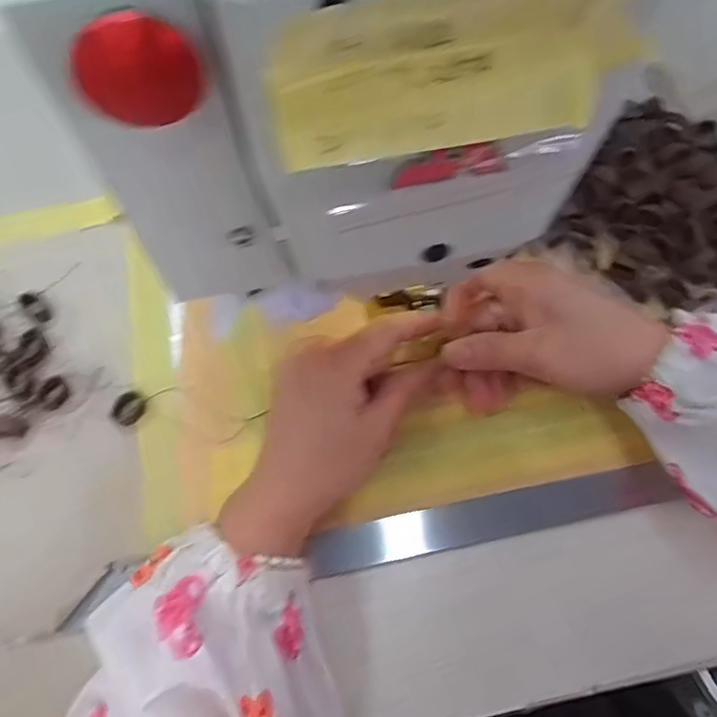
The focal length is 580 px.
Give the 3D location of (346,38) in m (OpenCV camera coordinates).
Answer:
(-0.003, -0.071, 0.130)

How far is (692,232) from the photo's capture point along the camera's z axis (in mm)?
352

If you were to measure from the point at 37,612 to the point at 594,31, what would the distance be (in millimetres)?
338

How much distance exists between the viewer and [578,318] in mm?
289

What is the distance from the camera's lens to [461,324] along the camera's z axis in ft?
1.064

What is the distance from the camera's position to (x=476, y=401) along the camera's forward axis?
329 millimetres

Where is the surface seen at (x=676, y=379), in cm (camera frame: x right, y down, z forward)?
(14.8, 1.0, 27.2)

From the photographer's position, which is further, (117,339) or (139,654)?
(117,339)

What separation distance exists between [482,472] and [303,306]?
13.9 cm

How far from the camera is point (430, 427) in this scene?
32.6cm

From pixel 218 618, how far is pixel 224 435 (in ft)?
0.378

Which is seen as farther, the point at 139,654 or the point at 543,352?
the point at 543,352

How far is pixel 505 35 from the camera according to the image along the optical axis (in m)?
0.137

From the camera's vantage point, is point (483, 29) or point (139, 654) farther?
point (139, 654)

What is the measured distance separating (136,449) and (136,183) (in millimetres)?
201

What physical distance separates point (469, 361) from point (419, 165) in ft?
0.509

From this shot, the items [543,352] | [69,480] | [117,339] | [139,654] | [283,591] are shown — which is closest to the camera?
[139,654]

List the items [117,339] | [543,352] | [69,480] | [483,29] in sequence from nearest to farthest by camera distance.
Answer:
[483,29], [543,352], [69,480], [117,339]

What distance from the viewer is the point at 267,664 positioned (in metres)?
0.246

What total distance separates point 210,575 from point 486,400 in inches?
6.72

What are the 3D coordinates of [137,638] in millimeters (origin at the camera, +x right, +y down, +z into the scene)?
(-89, 113, 235)

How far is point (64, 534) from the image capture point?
0.313 metres

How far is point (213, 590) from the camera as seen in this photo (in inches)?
9.62
